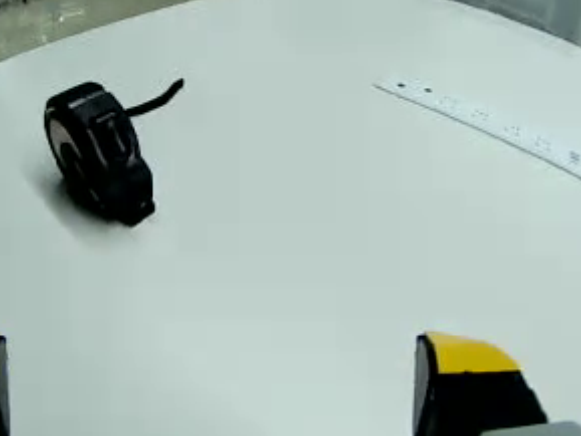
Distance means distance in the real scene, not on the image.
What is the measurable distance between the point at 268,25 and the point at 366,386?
57.7 centimetres

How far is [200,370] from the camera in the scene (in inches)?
8.61

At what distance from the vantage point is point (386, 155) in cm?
38.1

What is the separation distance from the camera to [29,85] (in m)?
0.438

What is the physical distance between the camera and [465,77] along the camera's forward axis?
0.532 meters

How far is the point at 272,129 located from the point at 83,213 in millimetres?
192

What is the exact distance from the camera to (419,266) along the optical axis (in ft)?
0.943

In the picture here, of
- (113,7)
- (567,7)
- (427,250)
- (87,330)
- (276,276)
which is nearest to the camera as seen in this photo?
(87,330)

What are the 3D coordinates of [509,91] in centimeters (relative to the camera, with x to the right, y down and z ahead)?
(31.0, -15.7, 51.5)

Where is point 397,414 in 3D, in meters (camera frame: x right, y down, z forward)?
(0.060, 0.107, 0.209)

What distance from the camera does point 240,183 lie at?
0.336 meters

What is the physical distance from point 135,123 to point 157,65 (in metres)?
0.145

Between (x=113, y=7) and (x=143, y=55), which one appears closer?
(x=143, y=55)

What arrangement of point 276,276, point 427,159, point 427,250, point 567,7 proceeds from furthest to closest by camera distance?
1. point 567,7
2. point 427,159
3. point 427,250
4. point 276,276

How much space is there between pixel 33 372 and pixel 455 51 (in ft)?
2.225

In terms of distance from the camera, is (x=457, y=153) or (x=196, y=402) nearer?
(x=196, y=402)

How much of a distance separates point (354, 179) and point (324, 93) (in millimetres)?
155

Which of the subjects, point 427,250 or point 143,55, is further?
point 143,55

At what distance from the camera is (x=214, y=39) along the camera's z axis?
0.568 m

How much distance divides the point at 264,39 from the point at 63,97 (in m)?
0.384

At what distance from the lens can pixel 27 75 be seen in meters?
0.459

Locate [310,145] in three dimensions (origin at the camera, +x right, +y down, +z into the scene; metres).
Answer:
(0.019, -0.065, 0.383)

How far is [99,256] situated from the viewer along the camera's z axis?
267 mm
